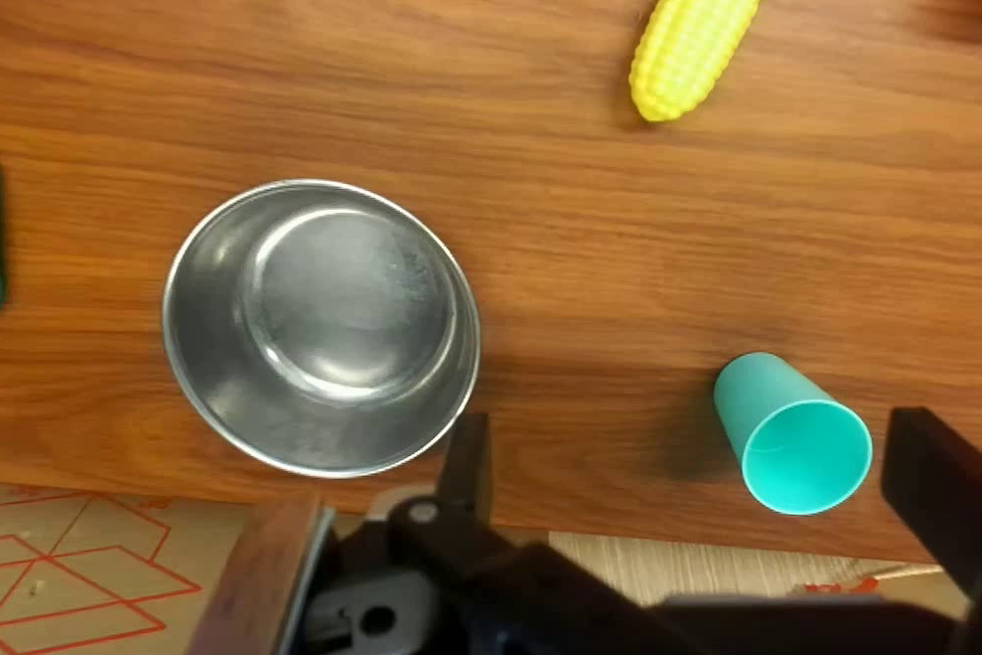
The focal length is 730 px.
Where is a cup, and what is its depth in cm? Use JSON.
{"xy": [801, 443], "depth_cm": 33.2}
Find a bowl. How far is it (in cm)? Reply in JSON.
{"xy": [325, 334], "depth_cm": 33.3}
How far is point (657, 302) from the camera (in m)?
0.339
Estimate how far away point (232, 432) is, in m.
0.293
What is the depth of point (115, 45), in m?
0.289
